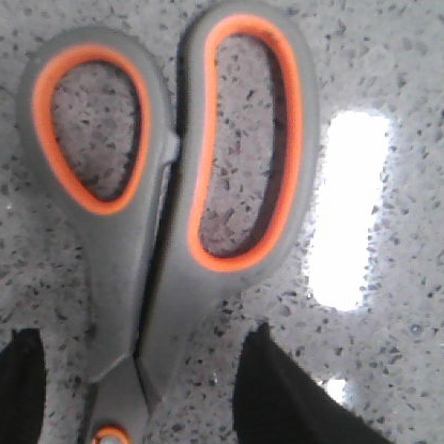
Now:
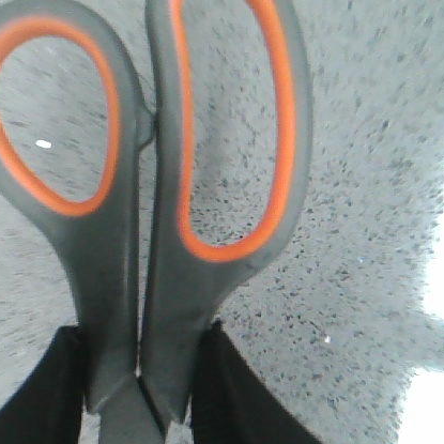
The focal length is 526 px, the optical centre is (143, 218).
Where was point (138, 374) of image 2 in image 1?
moved
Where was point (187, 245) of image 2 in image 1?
moved
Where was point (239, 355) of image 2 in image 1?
on the gripper
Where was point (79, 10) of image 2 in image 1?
moved
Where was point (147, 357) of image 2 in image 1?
moved
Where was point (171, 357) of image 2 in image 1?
moved
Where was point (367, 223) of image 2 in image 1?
[429, 271]
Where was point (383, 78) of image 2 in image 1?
out of view
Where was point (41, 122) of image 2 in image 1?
out of view
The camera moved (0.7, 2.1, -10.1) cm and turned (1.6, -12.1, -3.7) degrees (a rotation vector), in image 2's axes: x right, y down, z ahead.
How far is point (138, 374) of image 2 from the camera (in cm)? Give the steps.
Match in image 1: it moved, so can't triangulate
Depth ≈ 11.5 cm
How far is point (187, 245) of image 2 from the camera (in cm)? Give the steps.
Match in image 1: it moved, so can't triangulate
Depth ≈ 10.8 cm
